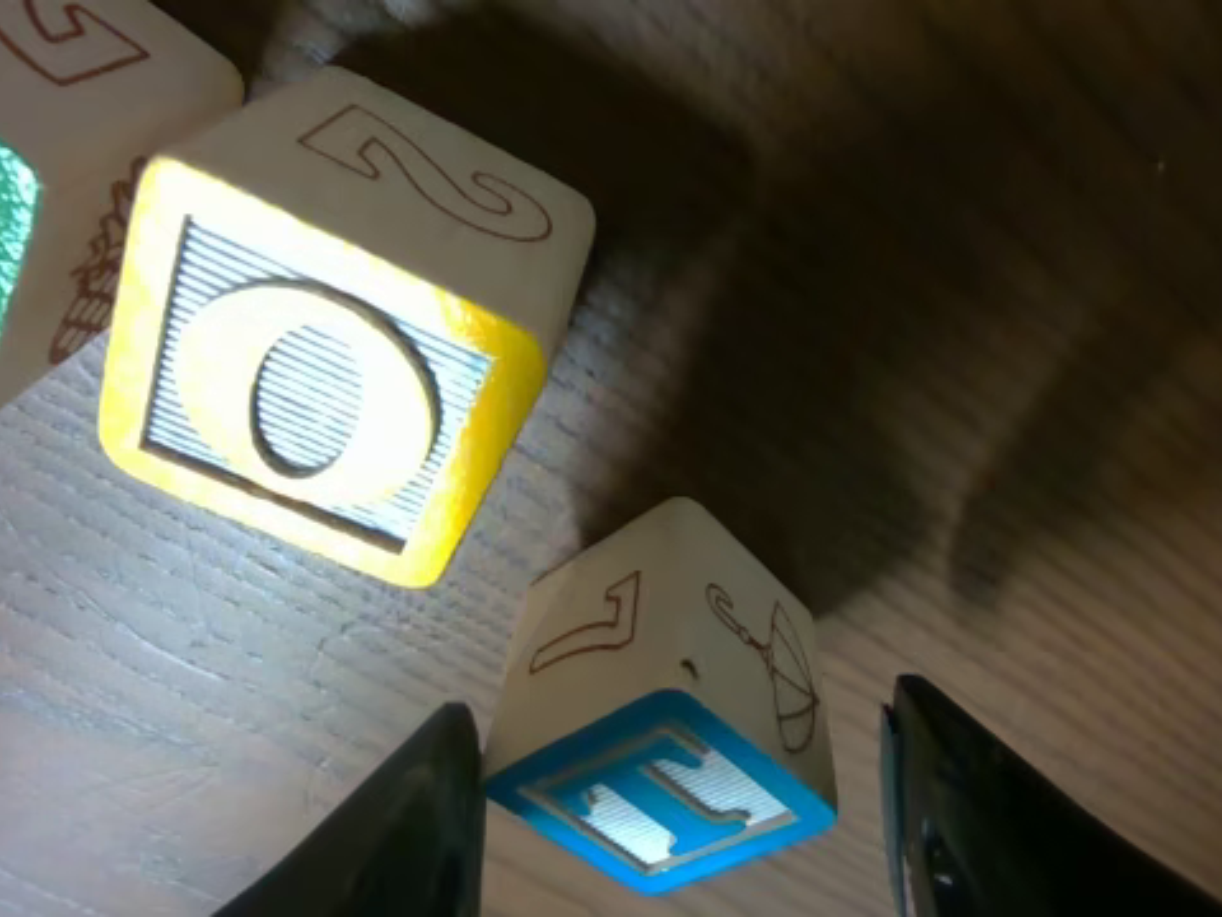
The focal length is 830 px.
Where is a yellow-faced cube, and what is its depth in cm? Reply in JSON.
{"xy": [350, 276], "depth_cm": 5.8}
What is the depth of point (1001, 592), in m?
0.112
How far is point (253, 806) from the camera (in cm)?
15.3
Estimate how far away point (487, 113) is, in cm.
8.0
